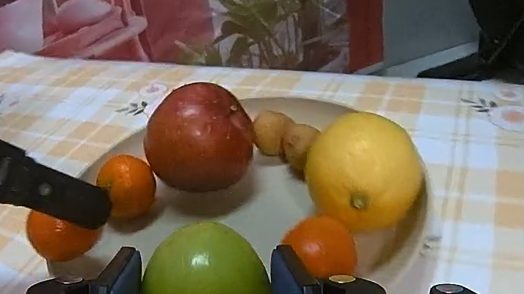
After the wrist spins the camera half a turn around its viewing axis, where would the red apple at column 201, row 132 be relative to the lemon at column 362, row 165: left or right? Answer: Right.
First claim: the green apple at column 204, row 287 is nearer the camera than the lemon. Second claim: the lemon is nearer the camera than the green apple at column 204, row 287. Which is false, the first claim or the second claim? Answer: The second claim.
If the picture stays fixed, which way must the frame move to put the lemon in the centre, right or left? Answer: Right.
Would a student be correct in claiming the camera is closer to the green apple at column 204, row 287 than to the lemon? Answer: Yes.
